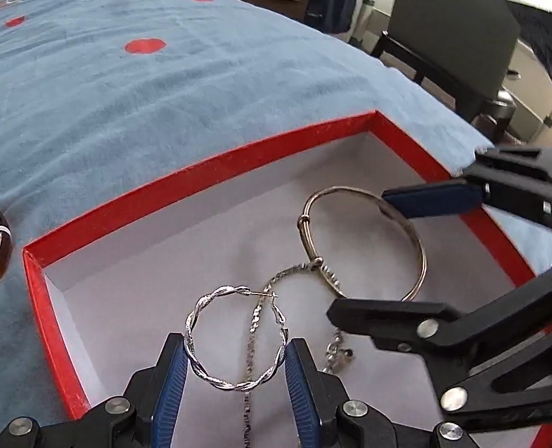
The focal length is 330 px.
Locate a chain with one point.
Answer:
(247, 436)

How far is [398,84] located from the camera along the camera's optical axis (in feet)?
1.147

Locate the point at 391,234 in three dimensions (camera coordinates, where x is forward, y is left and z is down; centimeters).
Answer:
(17.6, -6.5, 0.4)

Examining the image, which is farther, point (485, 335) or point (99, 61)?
point (99, 61)

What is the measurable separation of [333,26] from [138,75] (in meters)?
1.496

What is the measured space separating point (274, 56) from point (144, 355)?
298 millimetres

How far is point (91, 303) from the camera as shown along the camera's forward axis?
11.8cm

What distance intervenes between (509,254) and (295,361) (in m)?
0.139

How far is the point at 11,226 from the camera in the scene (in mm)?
126

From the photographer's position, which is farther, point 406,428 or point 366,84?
point 366,84

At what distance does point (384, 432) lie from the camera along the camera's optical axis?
0.064m

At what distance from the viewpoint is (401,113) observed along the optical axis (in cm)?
27.4

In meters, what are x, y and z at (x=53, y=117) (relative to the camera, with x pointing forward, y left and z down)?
(0.190, 0.158, -0.084)

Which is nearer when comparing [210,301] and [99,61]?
[210,301]

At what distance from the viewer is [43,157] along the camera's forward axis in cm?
16.2

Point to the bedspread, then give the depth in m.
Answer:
[123, 111], 0.203 m

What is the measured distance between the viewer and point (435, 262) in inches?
6.83

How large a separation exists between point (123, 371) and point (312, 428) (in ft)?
0.254

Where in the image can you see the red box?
(53, 318)

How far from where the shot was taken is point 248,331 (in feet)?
0.420

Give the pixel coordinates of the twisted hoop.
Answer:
(236, 339)
